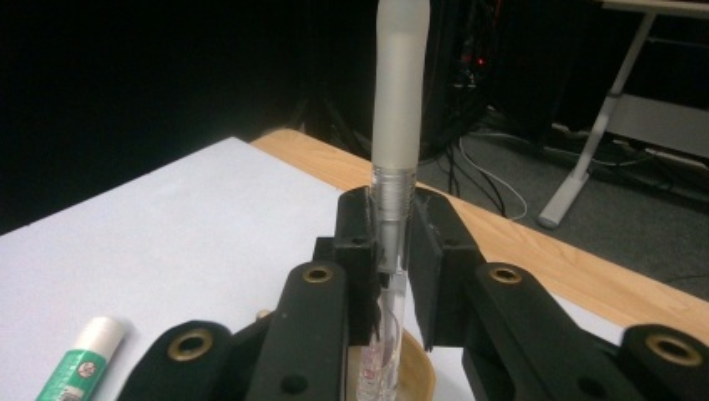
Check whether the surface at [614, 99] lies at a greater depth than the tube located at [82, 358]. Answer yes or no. Yes
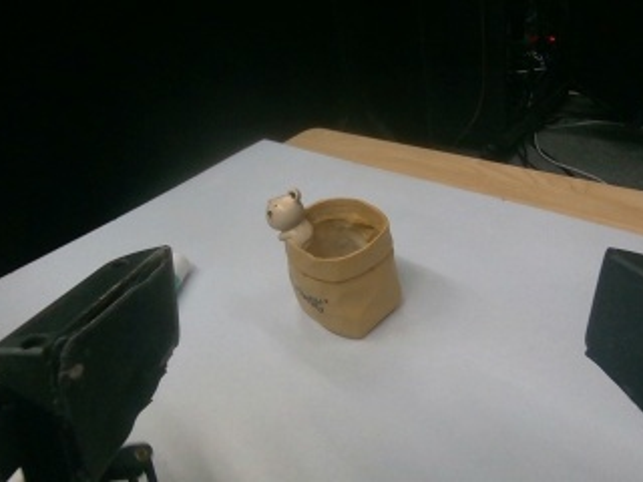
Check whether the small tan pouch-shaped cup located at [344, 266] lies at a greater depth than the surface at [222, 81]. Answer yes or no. No
